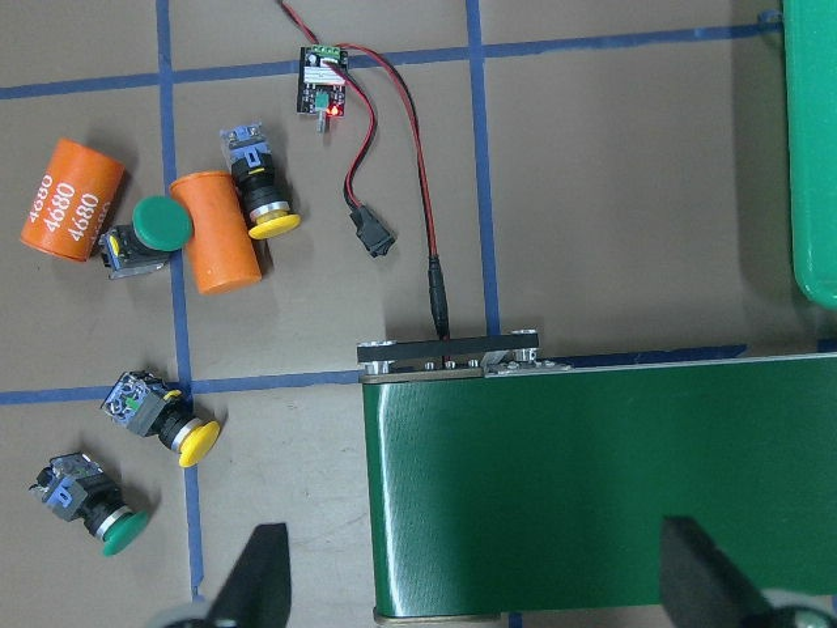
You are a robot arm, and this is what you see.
Projected onto the approach axis, the distance from the fingertips to the orange cylinder at (73,196) comes to 283 mm.
Per the wrist feed, pointing the jaws at the orange cylinder at (73,196) needs a move up.
The left-right offset of the orange cylinder at (73,196) with respect to the end effector is 260 mm left.
